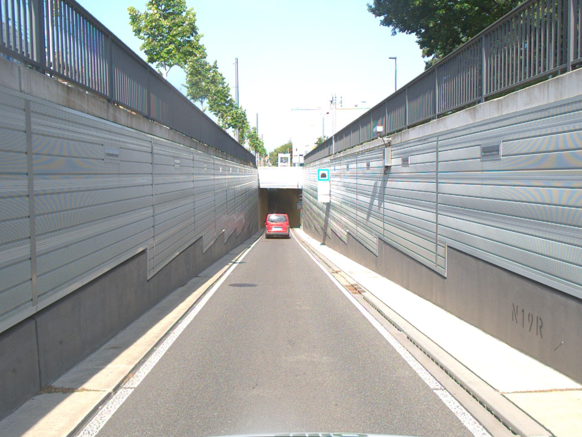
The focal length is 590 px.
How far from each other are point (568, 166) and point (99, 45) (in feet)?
19.1

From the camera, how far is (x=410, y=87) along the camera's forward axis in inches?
513

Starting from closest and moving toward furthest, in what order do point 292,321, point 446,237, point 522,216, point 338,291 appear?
point 522,216
point 292,321
point 446,237
point 338,291

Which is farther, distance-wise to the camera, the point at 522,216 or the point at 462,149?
the point at 462,149

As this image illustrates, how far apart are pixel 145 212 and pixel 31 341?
441cm

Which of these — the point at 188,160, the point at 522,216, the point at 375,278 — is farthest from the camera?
the point at 375,278

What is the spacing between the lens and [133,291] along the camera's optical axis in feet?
27.2

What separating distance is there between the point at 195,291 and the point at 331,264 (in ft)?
27.6

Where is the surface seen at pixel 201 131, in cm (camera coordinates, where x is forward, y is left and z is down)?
(1828, 278, -259)

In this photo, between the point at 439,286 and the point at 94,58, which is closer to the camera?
the point at 94,58

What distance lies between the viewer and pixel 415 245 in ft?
39.2

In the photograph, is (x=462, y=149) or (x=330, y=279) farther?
(x=330, y=279)

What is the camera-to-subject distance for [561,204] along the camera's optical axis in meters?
5.78

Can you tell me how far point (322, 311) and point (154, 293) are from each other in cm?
284

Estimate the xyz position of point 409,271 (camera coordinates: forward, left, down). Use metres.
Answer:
(12.51, -2.51, 1.08)

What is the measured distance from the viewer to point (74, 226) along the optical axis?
592cm

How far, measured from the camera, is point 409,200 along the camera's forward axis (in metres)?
12.4

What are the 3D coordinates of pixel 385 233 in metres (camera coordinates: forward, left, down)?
(15.24, -2.45, 0.38)

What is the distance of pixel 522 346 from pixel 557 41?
3243mm

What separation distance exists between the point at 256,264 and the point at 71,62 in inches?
540

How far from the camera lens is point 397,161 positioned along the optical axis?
13664 millimetres

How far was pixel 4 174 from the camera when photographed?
173 inches

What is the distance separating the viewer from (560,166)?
5827 mm
